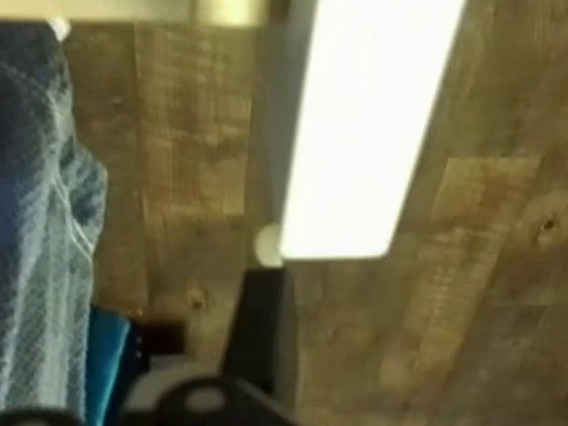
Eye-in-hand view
Query: camera to the spot at x=451, y=253 distance pls
No need to be exact. Say it as you would aloud.
Result: five feet
Query: Say how much deeper the spot at x=500, y=234 sits than the spot at x=310, y=58. No need to be exact. Say it as you would aloud.
Result: five feet
Query: Which one is less deep in the scene, the spot at x=351, y=171 or the spot at x=552, y=376?
Result: the spot at x=351, y=171
Query: What's the distance from my viewpoint to the spot at x=163, y=235? No need to be exact. Say it as you would aloud.
Result: five feet
Query: How far away from the viewer does the spot at x=513, y=121 sit? No need to be exact. Say it as you would aloud.
Result: four feet
Query: how far is the spot at x=552, y=376 from the spot at x=163, y=235 in real life
No need to be exact. Say it as you would aloud.
Result: three feet
